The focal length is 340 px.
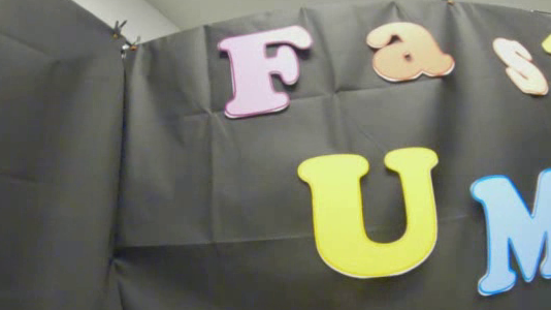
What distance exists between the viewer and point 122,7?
2112mm

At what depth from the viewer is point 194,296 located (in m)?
0.74

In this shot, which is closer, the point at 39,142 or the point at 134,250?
the point at 39,142

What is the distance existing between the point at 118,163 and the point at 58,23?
23.54 inches

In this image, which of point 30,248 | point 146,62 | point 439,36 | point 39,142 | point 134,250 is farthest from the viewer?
point 146,62

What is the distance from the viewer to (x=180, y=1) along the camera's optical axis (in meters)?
2.52

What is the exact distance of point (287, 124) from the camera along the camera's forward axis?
3.041ft

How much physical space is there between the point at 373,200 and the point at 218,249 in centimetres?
41.3

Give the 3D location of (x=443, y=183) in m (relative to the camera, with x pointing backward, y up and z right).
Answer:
(-0.757, -0.061, 0.429)

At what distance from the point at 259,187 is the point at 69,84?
66.5 centimetres

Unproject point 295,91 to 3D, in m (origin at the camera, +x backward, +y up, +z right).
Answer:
(-0.973, 0.215, 0.066)

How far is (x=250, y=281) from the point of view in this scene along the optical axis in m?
0.75

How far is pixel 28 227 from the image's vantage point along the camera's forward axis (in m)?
0.57

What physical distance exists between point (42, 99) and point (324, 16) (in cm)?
95.5

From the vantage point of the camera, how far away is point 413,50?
923 millimetres

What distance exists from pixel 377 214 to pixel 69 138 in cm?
84.1

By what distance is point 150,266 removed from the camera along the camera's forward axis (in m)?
0.79

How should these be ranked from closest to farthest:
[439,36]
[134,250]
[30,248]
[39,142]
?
[30,248], [39,142], [134,250], [439,36]

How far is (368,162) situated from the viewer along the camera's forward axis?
825 millimetres

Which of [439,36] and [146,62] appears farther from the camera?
[146,62]

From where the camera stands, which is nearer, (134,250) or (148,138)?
(134,250)

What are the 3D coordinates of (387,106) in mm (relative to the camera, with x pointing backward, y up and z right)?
(-876, 156, 315)

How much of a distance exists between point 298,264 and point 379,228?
218mm
